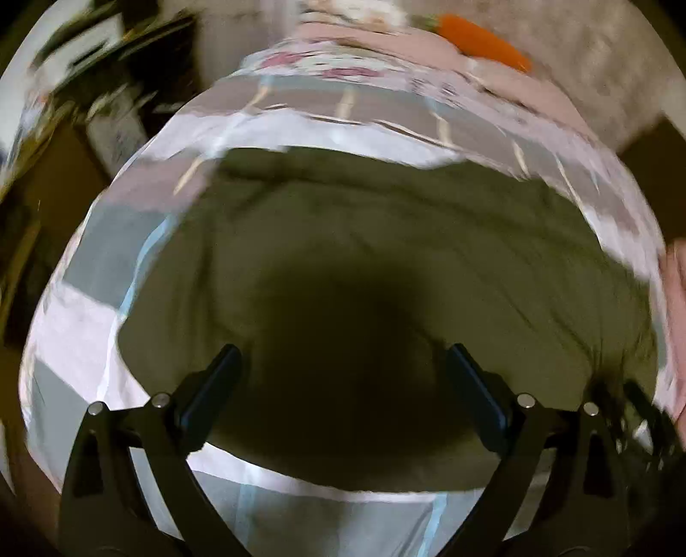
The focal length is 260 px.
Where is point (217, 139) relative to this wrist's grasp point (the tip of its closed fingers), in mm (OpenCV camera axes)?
(-226, -276, 260)

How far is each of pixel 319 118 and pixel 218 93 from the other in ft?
1.016

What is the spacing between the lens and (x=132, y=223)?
0.294 m

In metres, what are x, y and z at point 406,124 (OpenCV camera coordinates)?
(0.127, -0.302, 0.462)

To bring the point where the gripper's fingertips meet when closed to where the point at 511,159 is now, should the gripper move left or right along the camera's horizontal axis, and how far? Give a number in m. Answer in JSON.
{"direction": "right", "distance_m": 0.387}

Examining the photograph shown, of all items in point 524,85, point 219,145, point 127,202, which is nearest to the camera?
point 127,202

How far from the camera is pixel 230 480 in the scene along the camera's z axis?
0.171m

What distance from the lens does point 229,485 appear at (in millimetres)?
168

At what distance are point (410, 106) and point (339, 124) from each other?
8.35 inches

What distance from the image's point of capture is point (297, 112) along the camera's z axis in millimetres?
444

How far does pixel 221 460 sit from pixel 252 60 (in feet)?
3.362

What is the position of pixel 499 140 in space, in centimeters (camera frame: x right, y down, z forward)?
(38.8, -33.2, 51.2)

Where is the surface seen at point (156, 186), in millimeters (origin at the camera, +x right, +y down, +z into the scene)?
(-299, -140, 329)

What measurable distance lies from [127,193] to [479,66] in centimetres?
124.0

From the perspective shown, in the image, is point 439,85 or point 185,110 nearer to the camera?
point 185,110

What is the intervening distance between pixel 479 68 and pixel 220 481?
4.399ft

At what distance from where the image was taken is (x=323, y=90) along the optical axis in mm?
509

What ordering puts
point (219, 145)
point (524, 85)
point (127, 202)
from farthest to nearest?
point (524, 85)
point (219, 145)
point (127, 202)

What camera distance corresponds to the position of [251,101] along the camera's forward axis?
46.5 cm

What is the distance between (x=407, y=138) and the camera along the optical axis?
43.6 centimetres

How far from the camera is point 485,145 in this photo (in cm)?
48.0

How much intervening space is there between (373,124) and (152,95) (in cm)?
165.4

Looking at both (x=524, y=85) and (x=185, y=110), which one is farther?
(x=524, y=85)

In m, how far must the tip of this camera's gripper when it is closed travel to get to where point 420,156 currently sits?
0.394

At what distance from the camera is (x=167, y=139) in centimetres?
39.2

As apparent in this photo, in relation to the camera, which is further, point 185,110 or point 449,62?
point 449,62
